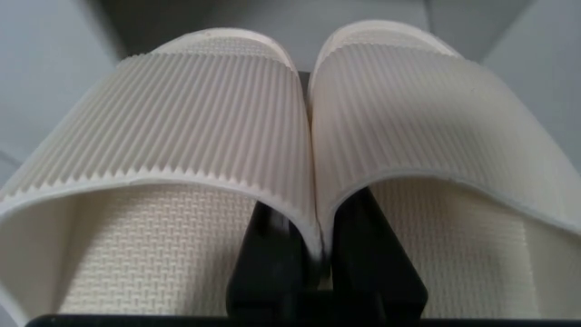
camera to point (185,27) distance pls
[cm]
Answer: 30.6cm
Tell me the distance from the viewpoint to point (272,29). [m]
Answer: 0.298m
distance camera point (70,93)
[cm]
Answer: 24.8cm
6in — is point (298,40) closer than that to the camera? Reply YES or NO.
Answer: NO
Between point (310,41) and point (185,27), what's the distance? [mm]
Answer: 131mm
